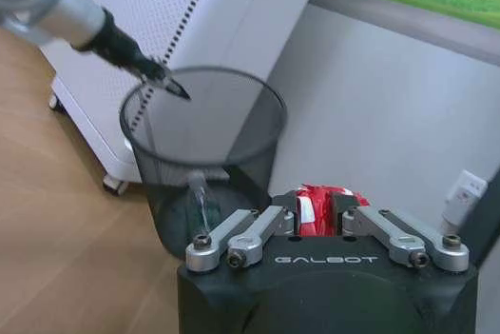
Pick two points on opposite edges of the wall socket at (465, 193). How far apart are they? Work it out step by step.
Physical size: about 12.6 cm
Opposite edges: (447, 223), (477, 176)
Size in pixels = sqrt((477 - 447)^2 + (223 - 176)^2) = 56 px
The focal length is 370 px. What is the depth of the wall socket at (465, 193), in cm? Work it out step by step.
Distance from the camera = focal length * physical size / size in pixels = 370 * 12.6 / 56 = 83.2 cm
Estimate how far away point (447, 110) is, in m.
0.919
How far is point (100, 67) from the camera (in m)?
0.966
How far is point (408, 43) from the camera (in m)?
1.027
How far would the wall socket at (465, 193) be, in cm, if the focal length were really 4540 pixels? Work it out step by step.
Distance from the camera = focal length * physical size / size in pixels = 4540 * 12.6 / 56 = 1021.5 cm
